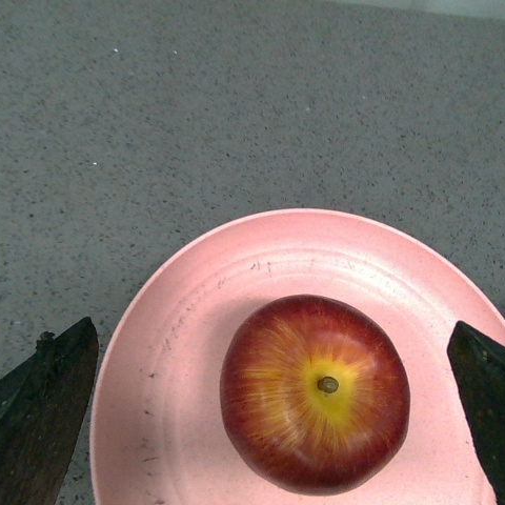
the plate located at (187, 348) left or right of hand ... left
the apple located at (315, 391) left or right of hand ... right
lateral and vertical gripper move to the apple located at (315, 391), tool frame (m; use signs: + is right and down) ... 0.02, 0.05
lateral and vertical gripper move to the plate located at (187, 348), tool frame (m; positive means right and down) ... -0.03, 0.08
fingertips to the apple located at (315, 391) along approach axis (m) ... 0.03
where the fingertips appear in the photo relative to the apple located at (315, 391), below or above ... above
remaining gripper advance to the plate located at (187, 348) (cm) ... 9
